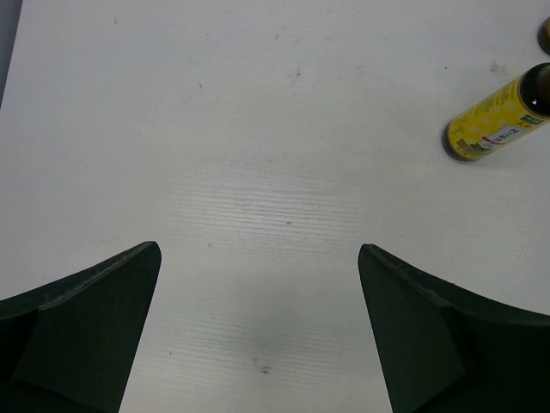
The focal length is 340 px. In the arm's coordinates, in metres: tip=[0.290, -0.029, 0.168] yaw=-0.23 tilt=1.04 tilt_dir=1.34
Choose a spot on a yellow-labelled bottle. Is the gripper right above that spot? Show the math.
Yellow-labelled bottle: pixel (516, 109)
Going straight down, the gripper lands at: (264, 258)
Offset right in the image: about 0.166 m
Offset up in the image: about 0.095 m
Image right, in the arm's axes = (cos(yaw), sin(yaw)) = (cos(-0.23), sin(-0.23)) = (0.974, -0.228)
Image up, in the arm's axes = (-sin(yaw), cos(yaw)) = (0.228, 0.974)
Move = offset right * image right + offset up * image up = 0.166 * (0.974, -0.228) + 0.095 * (0.228, 0.974) = (0.183, 0.055) m
Goal = tip + move = (0.290, -0.029) + (0.183, 0.055) = (0.473, 0.026) m
Distance to move = sqrt(0.183^2 + 0.055^2) = 0.191 m
Lined up (within 0.02 m)? 0.191 >= 0.02, so no
